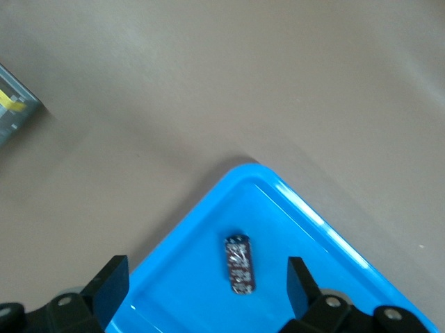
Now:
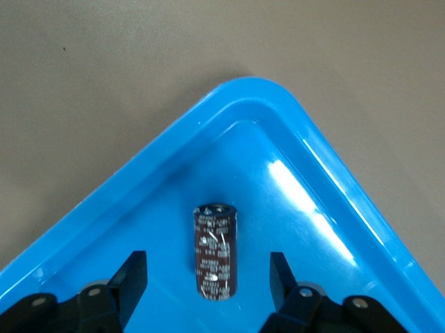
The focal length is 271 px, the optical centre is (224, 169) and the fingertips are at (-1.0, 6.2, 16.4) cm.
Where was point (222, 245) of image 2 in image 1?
[243, 260]
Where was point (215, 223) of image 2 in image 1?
[238, 247]
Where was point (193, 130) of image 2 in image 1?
[219, 197]
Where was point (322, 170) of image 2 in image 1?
[301, 214]
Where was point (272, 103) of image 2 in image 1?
[262, 177]
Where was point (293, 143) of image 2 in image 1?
[279, 198]
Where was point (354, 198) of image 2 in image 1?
[325, 230]
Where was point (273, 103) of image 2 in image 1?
[263, 177]
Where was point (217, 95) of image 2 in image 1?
[229, 175]
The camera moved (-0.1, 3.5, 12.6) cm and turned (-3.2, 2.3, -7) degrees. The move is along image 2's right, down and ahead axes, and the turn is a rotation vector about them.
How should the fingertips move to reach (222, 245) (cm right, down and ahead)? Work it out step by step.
Same point in image 1: (243, 260)
Lens distortion: small
Corrected for the turn = (243, 260) rotated by (3.2, -2.3, 7) degrees = (222, 244)
Disparity in y = 244 - 245 = -1 px, too small to triangulate
Estimated depth ~ 17.5 cm
Right of the camera = (x - centre x) * depth / focal length = (222 - 224) * 17.5 / 271 = -0.1 cm
Down from the camera = (y - centre y) * depth / focal length = (245 - 169) * 17.5 / 271 = 4.9 cm
Offset = (right, down, depth) - fingertips = (-0.1, 4.9, 17.5) - (-1.0, 6.2, 16.4) = (0.9, -1.3, 1.1) cm
If I closed now, would that point be between the fingertips? maybe
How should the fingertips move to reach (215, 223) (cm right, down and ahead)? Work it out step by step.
Same point in image 1: (238, 247)
Lens distortion: small
Corrected for the turn = (238, 247) rotated by (3.2, -2.3, 7) degrees = (218, 231)
Disparity in y = 231 - 223 = 8 px, too small to triangulate
Estimated depth ~ 17.4 cm
Right of the camera = (x - centre x) * depth / focal length = (215 - 224) * 17.4 / 271 = -0.6 cm
Down from the camera = (y - centre y) * depth / focal length = (223 - 169) * 17.4 / 271 = 3.5 cm
Offset = (right, down, depth) - fingertips = (-0.6, 3.5, 17.4) - (-1.0, 6.2, 16.4) = (0.4, -2.7, 1.0) cm
If I closed now, would that point be between the fingertips? no
